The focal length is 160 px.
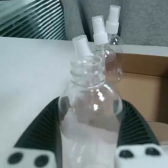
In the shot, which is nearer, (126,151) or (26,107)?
(126,151)

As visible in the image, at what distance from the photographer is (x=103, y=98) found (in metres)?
0.099

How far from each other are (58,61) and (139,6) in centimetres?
26.9

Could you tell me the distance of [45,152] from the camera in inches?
3.07

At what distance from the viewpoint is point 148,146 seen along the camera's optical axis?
0.254 feet

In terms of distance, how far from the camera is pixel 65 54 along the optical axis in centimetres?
51.6

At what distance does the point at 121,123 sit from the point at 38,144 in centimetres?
5.2

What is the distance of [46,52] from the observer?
21.40 inches

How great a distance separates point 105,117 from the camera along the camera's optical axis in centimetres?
10.3

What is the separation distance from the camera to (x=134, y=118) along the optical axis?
0.102 meters

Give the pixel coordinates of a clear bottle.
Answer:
(87,84)

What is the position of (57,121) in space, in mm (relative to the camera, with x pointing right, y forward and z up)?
(-17, 105, -25)

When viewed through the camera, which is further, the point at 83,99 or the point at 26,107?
the point at 26,107

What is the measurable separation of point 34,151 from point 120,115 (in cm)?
5.8

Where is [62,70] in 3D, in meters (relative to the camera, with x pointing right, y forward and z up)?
(-0.060, 0.445, 0.038)

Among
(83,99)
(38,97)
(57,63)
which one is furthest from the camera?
(57,63)

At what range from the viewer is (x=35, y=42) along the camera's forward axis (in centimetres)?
62.3

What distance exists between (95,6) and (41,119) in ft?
1.415
